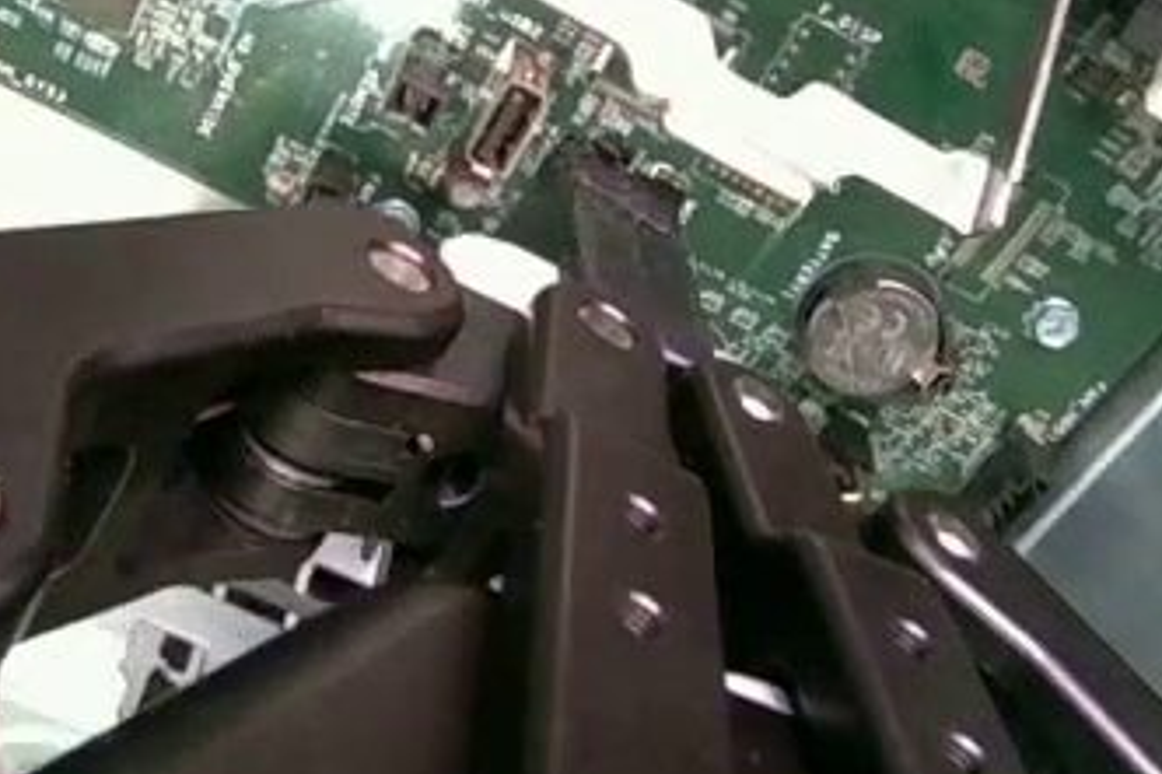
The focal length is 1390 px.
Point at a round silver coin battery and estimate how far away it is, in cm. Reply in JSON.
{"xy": [873, 330], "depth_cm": 20.6}
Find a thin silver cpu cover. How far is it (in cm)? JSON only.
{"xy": [747, 120], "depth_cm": 14.0}
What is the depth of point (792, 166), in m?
0.142
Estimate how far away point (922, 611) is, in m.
0.102
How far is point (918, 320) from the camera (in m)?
0.205
